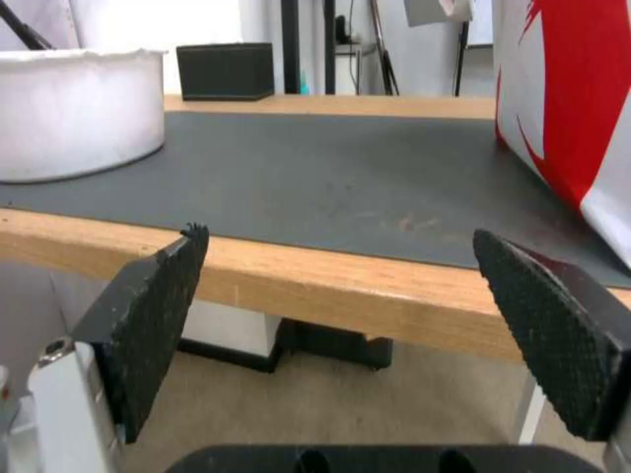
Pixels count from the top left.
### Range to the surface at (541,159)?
approximately 241 mm

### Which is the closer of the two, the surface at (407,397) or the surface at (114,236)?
the surface at (114,236)

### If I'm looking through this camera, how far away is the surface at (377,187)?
approximately 297 mm

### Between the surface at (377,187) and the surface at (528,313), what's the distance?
approximately 209 mm

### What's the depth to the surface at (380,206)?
approximately 263 mm

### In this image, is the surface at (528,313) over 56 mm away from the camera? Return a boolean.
true

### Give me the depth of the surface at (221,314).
approximately 1192 mm

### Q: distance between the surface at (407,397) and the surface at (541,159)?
approximately 974 mm

